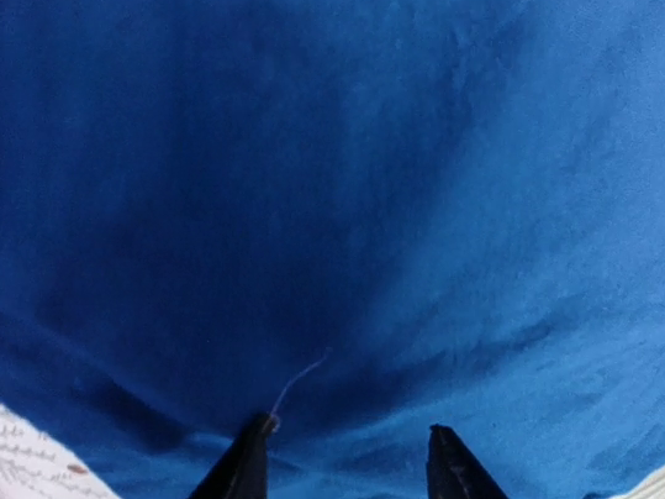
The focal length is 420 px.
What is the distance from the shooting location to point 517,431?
0.125 metres

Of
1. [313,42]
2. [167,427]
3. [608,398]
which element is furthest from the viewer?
[608,398]

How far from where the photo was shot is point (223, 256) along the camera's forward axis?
0.084m

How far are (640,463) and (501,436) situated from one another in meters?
0.136

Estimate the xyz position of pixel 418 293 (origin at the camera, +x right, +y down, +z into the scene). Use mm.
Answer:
(20, 10, 95)

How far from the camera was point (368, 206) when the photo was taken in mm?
85

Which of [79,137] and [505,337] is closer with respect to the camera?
[79,137]

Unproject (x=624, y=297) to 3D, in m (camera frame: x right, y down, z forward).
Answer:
(0.088, 0.015, 0.105)

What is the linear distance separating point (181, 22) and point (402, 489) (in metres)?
0.147

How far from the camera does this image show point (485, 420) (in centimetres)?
11.6

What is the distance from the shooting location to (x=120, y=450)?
0.102m

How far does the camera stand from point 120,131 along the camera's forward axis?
0.233 ft

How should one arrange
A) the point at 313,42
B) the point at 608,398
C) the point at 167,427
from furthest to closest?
1. the point at 608,398
2. the point at 167,427
3. the point at 313,42

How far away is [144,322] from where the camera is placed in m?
0.086

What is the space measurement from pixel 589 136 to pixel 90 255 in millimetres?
116

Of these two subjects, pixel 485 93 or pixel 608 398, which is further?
pixel 608 398

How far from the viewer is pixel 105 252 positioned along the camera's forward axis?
0.261 ft

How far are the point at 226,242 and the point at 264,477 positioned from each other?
6.0cm

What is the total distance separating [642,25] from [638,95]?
0.71 inches

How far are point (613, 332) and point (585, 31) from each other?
88 mm

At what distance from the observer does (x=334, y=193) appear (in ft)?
0.271

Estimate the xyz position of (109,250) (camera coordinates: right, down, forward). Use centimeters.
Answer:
(-4.7, 0.0, 8.0)

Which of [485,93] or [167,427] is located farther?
[167,427]
